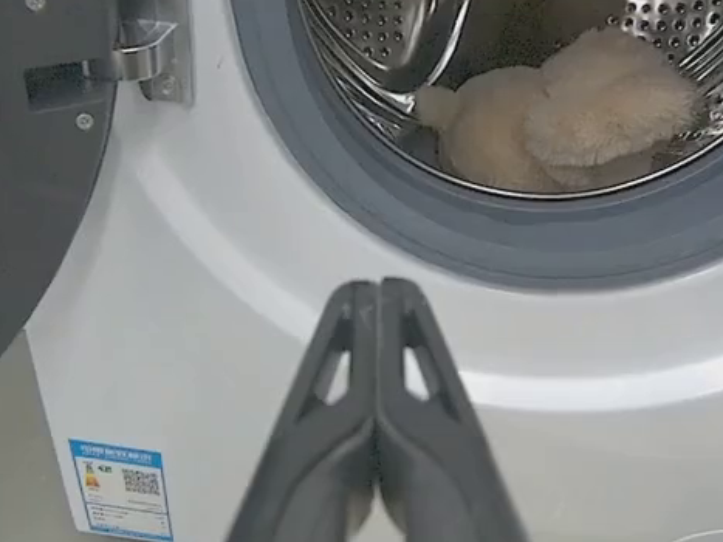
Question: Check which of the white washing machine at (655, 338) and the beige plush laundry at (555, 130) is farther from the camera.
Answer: The beige plush laundry.

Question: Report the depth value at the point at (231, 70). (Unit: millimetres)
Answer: 396 millimetres.

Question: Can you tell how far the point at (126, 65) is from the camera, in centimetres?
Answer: 35.8 centimetres.

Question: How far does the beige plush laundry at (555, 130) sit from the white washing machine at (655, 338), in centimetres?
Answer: 18.9 centimetres.

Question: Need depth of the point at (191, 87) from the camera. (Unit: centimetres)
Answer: 40.1 centimetres.

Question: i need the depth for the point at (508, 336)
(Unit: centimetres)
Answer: 46.7 centimetres.

